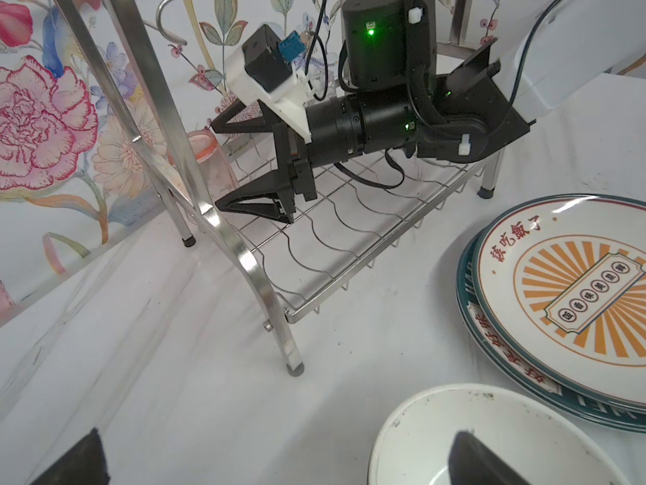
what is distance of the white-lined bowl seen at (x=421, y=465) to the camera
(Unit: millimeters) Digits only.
222
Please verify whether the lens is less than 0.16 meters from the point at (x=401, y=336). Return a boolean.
false
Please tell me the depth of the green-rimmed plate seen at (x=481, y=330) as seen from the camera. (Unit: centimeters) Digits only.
31.7
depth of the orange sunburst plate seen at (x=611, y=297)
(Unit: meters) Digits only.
0.331
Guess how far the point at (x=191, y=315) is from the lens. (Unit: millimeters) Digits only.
379
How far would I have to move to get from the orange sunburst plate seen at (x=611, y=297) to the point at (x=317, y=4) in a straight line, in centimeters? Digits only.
61.7
